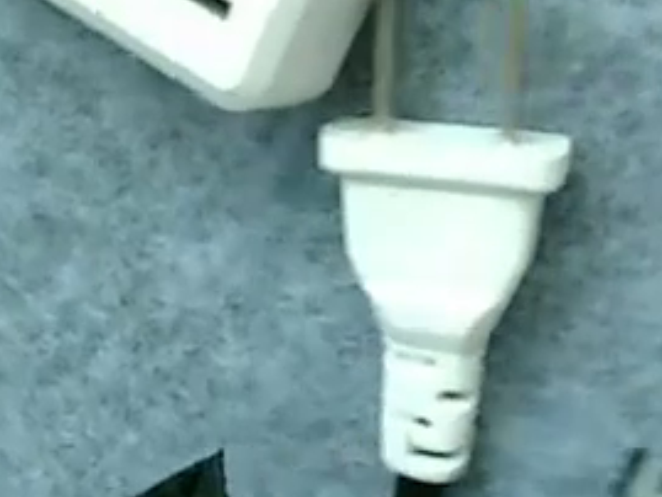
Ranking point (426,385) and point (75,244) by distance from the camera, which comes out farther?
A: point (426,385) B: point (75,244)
B
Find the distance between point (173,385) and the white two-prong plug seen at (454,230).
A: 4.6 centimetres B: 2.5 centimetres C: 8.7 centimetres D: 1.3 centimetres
A
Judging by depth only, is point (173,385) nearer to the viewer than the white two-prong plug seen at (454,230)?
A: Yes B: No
B
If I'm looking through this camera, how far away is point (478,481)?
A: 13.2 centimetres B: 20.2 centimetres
A
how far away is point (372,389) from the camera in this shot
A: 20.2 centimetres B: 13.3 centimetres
B
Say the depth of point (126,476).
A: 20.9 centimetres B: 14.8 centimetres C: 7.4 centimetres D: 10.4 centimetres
B
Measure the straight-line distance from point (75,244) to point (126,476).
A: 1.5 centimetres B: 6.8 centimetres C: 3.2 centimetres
C
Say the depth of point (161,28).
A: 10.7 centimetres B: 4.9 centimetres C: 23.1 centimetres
A
